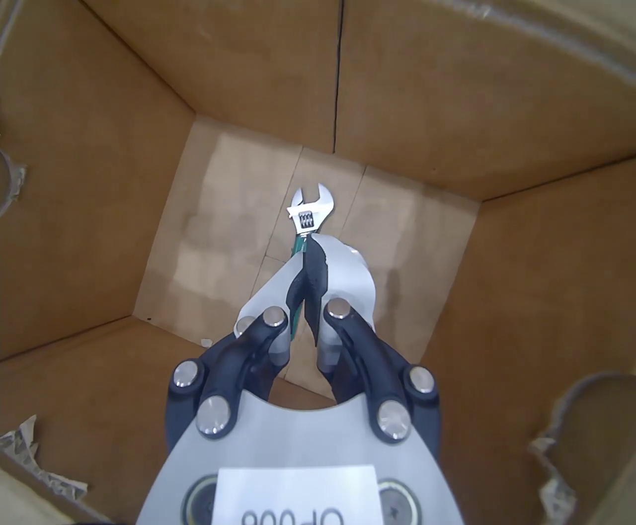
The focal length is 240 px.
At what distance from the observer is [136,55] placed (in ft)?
0.53

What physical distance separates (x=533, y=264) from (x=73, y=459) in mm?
263

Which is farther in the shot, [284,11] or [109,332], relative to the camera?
[109,332]

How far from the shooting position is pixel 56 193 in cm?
14.9

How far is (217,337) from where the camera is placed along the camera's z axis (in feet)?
0.80

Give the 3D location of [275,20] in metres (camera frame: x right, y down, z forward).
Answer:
(-0.013, -0.102, 0.097)

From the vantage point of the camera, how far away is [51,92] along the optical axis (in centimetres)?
12.5

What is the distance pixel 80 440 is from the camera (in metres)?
0.12

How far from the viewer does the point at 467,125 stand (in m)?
0.12

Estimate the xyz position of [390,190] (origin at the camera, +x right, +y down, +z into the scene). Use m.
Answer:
(0.078, -0.061, 0.218)

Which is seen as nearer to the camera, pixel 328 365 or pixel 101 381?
pixel 328 365

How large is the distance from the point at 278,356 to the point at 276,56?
145mm

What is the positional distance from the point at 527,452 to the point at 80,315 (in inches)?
12.08

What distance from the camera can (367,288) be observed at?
0.10 meters

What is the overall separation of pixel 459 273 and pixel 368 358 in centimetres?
18.1

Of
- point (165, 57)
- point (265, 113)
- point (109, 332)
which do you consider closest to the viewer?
point (165, 57)

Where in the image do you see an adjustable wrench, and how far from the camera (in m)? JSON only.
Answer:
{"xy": [308, 210], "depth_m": 0.221}

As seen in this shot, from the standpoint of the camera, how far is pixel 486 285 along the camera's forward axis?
16.2 centimetres
